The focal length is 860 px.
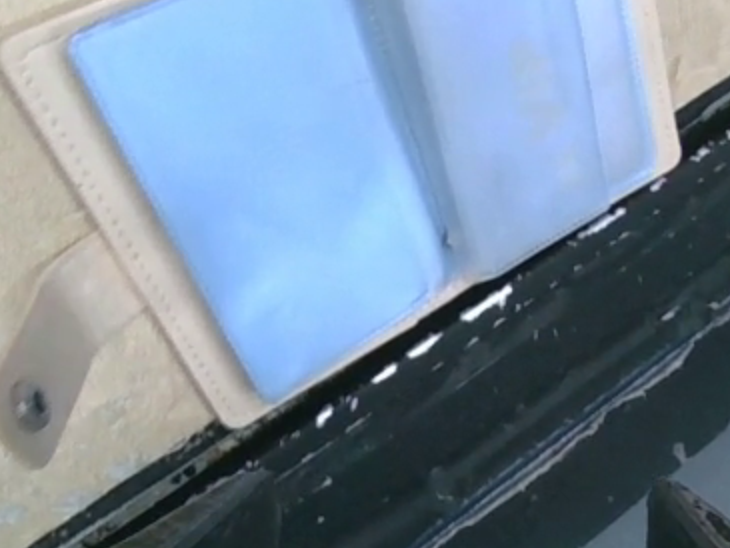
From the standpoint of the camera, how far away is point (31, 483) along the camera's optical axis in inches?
8.44

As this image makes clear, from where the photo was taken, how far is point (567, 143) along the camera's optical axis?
0.237 meters

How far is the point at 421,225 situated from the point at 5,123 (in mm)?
96

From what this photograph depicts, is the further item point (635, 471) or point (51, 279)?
point (635, 471)

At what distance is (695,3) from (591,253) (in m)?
0.081

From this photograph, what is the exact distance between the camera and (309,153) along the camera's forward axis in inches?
8.28

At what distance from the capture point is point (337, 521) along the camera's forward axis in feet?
0.824

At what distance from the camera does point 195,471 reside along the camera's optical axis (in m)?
0.231

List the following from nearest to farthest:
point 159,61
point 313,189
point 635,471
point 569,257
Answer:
1. point 159,61
2. point 313,189
3. point 569,257
4. point 635,471

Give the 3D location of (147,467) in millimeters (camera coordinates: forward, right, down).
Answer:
(226, -54, 49)

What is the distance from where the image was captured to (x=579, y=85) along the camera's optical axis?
9.18 inches

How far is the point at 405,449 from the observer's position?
25.4 cm

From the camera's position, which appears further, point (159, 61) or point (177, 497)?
point (177, 497)

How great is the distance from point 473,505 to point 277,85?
144 millimetres

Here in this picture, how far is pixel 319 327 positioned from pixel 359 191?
0.036 m

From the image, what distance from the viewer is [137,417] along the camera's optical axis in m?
0.220

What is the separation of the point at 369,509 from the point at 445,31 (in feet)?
0.448

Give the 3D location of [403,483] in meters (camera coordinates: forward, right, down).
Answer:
(0.258, 0.012, 0.063)

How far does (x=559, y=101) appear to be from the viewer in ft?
0.760

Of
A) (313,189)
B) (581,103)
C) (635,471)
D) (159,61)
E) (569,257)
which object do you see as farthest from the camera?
(635,471)

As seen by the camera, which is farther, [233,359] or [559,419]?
[559,419]

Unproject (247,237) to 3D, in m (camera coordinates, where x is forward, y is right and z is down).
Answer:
(0.210, -0.027, -0.008)

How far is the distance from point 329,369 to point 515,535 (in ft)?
0.324
